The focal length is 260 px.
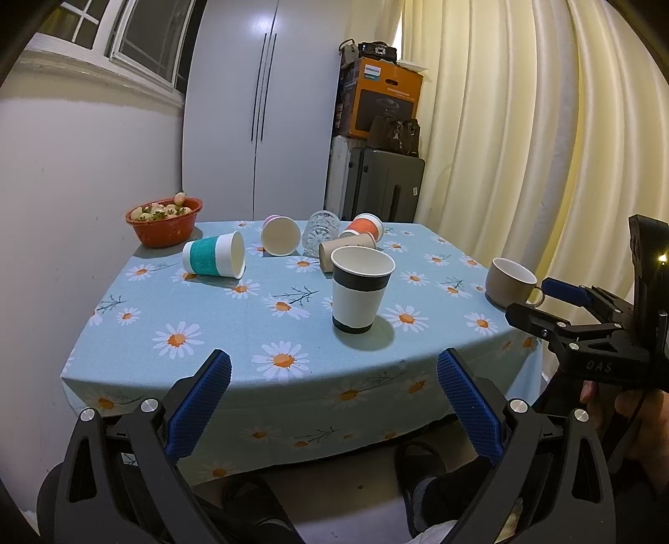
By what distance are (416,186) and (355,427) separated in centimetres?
137.9

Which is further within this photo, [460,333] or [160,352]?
[460,333]

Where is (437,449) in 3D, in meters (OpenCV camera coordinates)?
(0.276, 0.458, 0.548)

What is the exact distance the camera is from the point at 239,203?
5.401ft

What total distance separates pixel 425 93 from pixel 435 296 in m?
1.51

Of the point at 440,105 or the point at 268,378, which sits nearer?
the point at 268,378

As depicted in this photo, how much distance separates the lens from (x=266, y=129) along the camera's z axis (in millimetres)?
1441

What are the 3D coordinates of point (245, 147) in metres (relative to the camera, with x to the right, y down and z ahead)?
(-0.590, -0.865, 1.463)

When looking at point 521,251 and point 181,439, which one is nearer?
point 181,439

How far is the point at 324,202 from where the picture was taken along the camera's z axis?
184.3 cm

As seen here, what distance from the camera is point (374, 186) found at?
4.397 ft

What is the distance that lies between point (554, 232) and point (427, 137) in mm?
956

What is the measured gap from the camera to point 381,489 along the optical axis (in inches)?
17.70

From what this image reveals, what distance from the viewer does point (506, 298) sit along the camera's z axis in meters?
0.39

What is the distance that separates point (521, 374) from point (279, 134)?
1.75 m

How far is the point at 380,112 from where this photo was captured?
4.343 feet

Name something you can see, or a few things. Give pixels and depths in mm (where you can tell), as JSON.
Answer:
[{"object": "clear glass", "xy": [321, 229]}, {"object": "black-banded white paper cup", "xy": [362, 289], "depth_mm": 281}, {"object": "table", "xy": [233, 330], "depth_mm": 294}, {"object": "beige mug", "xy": [511, 282], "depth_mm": 375}]

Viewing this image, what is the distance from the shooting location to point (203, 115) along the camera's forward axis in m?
1.25
